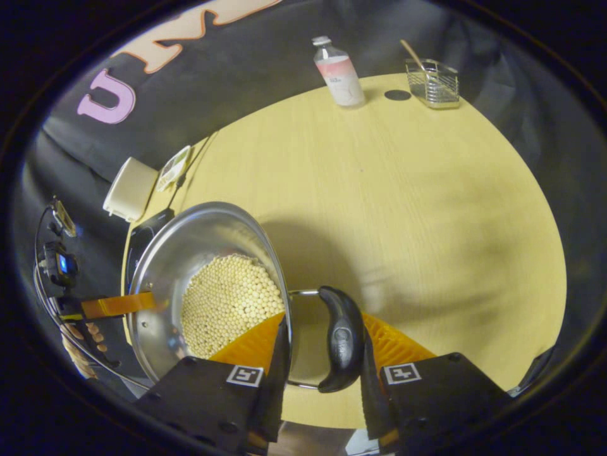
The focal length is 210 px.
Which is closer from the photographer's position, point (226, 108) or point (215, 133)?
point (226, 108)

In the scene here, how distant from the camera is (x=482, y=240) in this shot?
0.551 ft

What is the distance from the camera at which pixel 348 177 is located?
27.8 cm

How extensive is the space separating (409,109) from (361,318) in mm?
389

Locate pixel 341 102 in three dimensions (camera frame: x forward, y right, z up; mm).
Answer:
(322, 68, 279)

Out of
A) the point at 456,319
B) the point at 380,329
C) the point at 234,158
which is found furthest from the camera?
the point at 234,158

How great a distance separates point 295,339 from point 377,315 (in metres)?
0.120

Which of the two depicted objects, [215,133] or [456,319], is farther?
[215,133]

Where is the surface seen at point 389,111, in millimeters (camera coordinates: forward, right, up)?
(295, 155, 248)

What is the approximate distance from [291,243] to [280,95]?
469mm

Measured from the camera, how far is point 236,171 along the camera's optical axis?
40.1cm

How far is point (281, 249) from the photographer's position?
27.8cm

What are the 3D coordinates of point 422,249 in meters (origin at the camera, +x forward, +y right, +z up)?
(0.200, 0.133, -0.027)

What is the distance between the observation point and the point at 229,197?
37.4 cm

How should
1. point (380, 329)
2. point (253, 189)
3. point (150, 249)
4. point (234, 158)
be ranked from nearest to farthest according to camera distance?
point (380, 329) < point (150, 249) < point (253, 189) < point (234, 158)

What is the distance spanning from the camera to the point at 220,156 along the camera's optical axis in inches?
18.31

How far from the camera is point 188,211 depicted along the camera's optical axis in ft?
0.713

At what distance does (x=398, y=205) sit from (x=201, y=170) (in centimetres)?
48.8

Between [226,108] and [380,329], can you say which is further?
[226,108]

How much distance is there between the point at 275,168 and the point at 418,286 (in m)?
0.308

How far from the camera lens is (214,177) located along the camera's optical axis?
17.07 inches

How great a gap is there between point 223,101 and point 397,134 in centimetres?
46.0

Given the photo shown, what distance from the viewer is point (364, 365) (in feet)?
0.252
